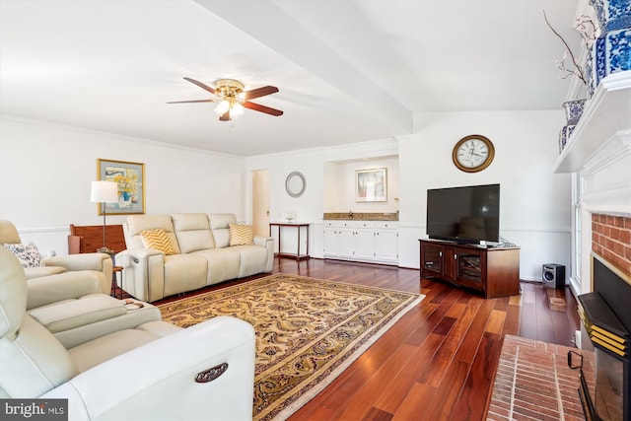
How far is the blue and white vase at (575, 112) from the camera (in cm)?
214.5
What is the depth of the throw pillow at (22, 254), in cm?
270.9
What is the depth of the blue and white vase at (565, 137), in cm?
222.3
